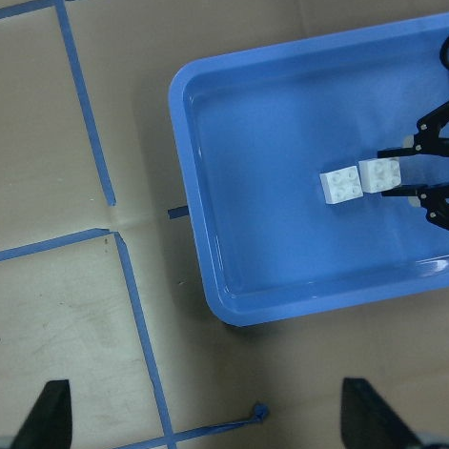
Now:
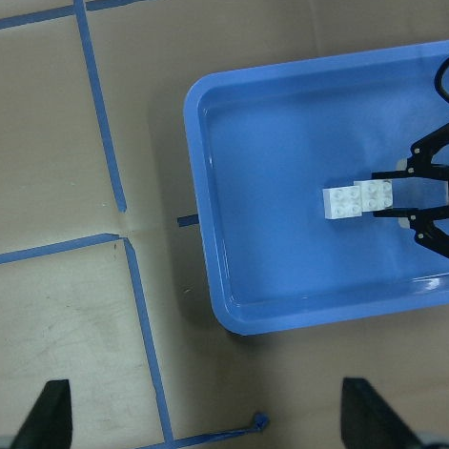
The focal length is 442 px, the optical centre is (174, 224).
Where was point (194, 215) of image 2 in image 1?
[185, 207]
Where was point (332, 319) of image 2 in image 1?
[329, 307]
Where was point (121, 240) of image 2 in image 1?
[112, 235]
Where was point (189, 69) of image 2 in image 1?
[173, 56]
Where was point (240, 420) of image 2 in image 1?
[240, 412]
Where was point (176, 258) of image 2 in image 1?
[169, 251]
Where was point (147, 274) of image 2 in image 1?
[139, 267]
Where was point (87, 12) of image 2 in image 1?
[66, 3]
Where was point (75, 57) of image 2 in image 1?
[57, 49]
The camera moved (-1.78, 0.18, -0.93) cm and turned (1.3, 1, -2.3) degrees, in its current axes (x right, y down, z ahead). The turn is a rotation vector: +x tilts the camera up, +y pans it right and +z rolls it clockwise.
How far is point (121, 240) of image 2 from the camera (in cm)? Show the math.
In image 1: (112, 235)
Lens distortion: small
With the camera's turn undone = (112, 235) rotated by (-1.3, -1, 2.3) degrees = (103, 242)
Parallax in x = 103 - 121 = -18 px
Pixels from centre = 103 - 174 = -71 px
Depth = (focal length · move right - pixels from centre · move ahead) / parallax = (442 · (-1.78) - (-71) · (-0.93)) / (-18) = (-786.76 - 66.03) / (-18) = -852.79 / (-18) = 47.4 cm
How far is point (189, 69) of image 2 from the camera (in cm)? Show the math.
In image 1: (173, 56)
Lens distortion: small
With the camera's turn undone = (173, 56) rotated by (-1.3, -1, 2.3) degrees = (172, 67)
Parallax in x = 172 - 189 = -17 px
Pixels from centre = 172 - 174 = -2 px
Depth = (focal length · move right - pixels from centre · move ahead) / parallax = (442 · (-1.78) - (-2) · (-0.93)) / (-17) = (-786.76 - 1.86) / (-17) = -788.62 / (-17) = 46.4 cm
